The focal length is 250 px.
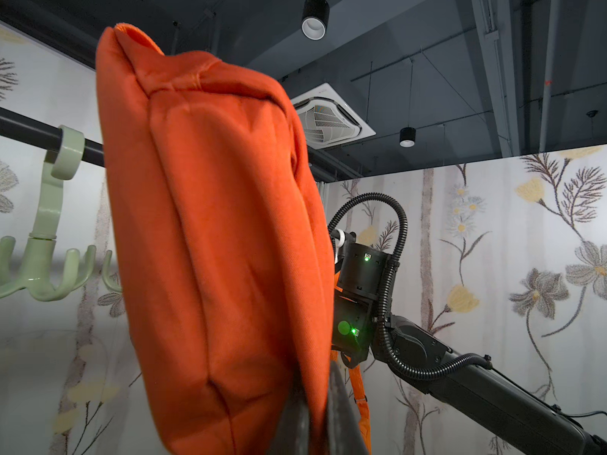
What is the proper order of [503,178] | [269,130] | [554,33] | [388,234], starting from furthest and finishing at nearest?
1. [554,33]
2. [388,234]
3. [503,178]
4. [269,130]

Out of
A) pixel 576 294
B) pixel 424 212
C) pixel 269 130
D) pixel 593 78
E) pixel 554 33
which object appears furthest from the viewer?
pixel 593 78

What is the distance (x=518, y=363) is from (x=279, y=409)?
73.9cm

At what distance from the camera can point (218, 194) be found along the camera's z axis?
0.078m

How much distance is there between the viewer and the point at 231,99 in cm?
7.7

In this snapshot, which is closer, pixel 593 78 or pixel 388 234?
pixel 388 234

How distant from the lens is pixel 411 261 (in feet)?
2.464

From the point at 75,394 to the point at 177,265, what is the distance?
697mm

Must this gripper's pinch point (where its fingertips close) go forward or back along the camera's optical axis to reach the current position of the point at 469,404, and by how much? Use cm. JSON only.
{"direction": "forward", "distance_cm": 17.9}

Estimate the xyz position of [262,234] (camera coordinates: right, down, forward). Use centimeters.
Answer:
(-1.2, 0.2, 8.1)

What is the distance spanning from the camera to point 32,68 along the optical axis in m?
0.488

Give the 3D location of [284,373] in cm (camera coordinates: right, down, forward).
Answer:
(-0.6, 4.5, 8.5)

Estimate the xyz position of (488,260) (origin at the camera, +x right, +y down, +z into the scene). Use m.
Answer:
(0.479, 0.079, 0.628)

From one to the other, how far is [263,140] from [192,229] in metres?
0.032

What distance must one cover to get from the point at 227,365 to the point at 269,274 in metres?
0.030

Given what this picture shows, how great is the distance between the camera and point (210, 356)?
81 mm

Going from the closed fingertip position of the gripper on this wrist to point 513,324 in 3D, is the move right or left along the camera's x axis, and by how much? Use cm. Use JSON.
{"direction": "right", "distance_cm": 49.7}

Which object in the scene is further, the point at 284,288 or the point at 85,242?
the point at 85,242

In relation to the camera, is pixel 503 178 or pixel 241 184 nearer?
pixel 241 184

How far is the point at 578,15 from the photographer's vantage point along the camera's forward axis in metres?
1.488

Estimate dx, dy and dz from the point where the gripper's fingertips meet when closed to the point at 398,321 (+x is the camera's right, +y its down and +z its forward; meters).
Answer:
(0.110, 0.058, 0.209)

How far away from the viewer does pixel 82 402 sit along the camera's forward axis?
1.811 ft

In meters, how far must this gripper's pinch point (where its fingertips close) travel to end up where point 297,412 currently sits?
0.028

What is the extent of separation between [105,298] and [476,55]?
8.267ft

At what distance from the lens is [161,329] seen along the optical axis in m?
0.081

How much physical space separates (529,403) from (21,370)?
0.792 meters
